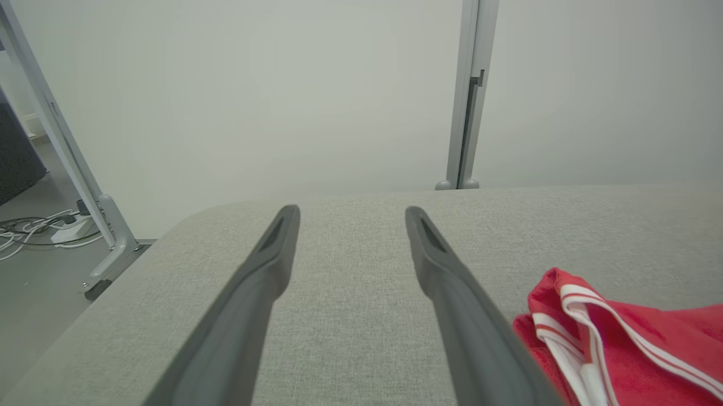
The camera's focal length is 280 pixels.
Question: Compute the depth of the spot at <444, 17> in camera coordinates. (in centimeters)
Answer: About 56.3 centimeters

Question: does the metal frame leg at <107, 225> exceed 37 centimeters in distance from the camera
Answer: Yes

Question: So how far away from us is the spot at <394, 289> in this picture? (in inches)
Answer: About 10.1 inches

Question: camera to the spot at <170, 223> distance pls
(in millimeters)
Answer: About 874 millimeters

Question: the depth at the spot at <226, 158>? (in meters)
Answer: About 0.752 meters

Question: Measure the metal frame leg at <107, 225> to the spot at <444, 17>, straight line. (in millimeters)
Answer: About 1133 millimeters

